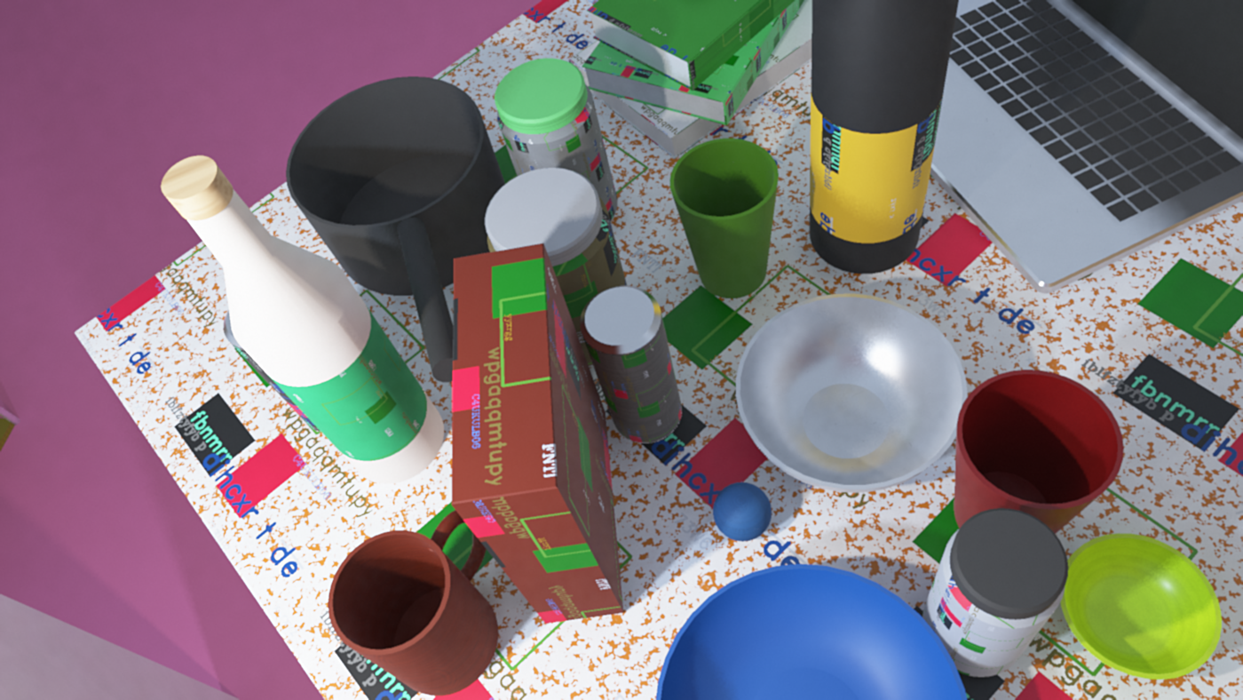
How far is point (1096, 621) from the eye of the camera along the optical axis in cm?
58.0

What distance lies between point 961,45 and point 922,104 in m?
0.293

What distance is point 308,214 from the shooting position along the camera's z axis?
0.750m

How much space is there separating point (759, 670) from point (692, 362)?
0.238 meters

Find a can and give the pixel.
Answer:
(632, 362)

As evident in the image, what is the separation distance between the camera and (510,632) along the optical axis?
640 millimetres

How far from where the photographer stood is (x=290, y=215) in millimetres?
888

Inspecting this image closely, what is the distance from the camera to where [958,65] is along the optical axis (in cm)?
83.6

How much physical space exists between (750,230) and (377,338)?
27.1cm

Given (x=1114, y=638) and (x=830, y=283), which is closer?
(x=1114, y=638)

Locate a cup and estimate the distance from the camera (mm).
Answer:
[724, 193], 736 mm

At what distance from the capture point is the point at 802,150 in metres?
0.829

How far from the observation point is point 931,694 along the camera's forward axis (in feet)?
1.817

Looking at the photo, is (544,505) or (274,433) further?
(274,433)

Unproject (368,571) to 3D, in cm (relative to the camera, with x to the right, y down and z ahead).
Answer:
(-16.0, 14.0, 59.4)

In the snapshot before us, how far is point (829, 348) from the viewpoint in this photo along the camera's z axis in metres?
0.698

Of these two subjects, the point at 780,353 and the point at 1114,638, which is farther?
the point at 780,353

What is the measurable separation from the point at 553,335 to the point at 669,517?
0.201 metres

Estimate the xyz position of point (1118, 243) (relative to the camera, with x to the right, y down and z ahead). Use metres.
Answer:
(0.377, -0.080, 0.712)
